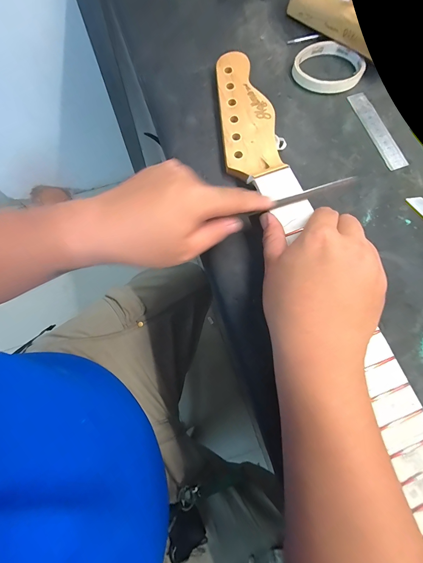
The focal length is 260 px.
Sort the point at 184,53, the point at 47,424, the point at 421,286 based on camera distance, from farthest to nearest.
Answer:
the point at 184,53 → the point at 421,286 → the point at 47,424

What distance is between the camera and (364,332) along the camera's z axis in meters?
0.204

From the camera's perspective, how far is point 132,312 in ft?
1.544

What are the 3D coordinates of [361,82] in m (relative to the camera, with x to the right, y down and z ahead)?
(0.201, -0.267, 0.349)

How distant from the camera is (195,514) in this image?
0.400m

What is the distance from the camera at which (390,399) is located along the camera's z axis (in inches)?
9.03

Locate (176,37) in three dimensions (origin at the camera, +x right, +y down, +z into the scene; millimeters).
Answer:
(-49, -341, 364)

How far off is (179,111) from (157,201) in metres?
0.205

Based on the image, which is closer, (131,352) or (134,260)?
(134,260)

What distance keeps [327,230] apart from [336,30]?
1.087 feet

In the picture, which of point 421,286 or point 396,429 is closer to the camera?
point 396,429

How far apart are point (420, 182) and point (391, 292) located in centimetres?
14.5

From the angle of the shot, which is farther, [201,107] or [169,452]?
[169,452]

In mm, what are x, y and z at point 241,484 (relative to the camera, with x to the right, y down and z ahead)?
(49, 338, 433)

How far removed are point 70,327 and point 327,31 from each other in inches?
23.80

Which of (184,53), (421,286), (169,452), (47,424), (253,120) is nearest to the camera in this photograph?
(47,424)

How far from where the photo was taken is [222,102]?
0.325m

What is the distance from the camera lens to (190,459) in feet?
1.429

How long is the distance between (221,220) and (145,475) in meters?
0.311

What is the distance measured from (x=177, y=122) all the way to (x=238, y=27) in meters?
0.188

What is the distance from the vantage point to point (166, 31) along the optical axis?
36.4cm

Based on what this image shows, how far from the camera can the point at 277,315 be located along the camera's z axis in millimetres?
217

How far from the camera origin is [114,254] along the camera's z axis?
220mm
